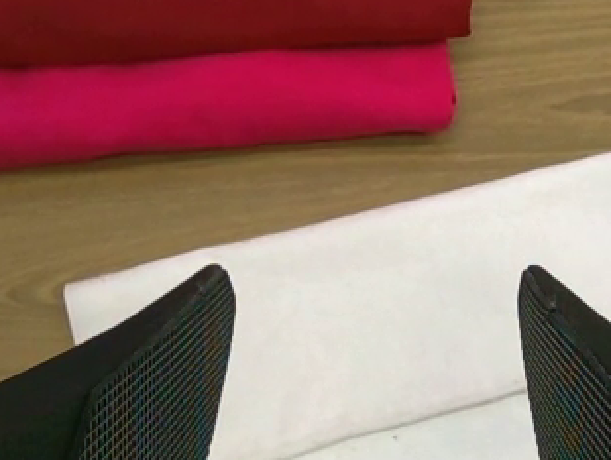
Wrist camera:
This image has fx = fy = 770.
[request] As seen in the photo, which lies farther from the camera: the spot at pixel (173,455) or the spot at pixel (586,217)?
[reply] spot at pixel (586,217)
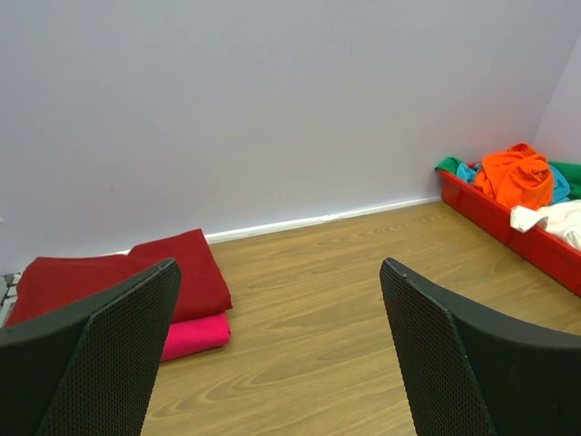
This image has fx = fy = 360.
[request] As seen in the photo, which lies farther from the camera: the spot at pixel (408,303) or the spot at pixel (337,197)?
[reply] spot at pixel (337,197)
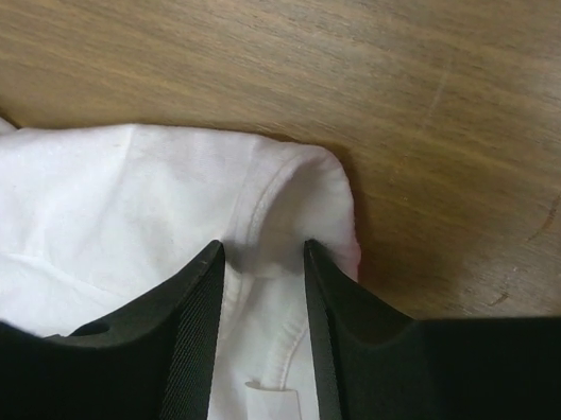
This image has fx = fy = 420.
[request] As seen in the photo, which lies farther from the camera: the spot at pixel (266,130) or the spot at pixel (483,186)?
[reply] spot at pixel (266,130)
